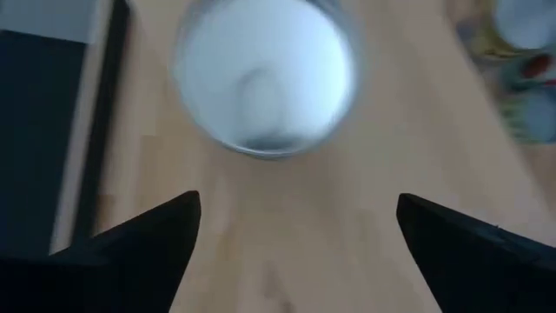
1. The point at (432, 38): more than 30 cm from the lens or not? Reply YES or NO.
NO
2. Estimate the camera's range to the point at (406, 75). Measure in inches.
~7.9 in
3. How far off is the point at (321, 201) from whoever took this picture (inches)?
~7.7 in
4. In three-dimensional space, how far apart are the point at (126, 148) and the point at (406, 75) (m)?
~0.305 m
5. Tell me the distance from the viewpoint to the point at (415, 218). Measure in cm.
~9.6 cm
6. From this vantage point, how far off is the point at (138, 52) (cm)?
~33.3 cm
